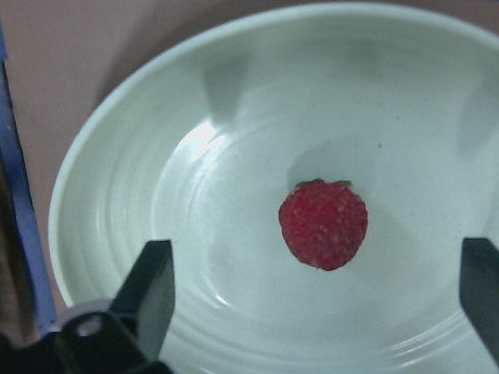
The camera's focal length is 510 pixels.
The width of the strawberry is 1.2 inches.
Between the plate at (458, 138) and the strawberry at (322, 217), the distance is 2.1 inches.
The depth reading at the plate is 6.9 inches.
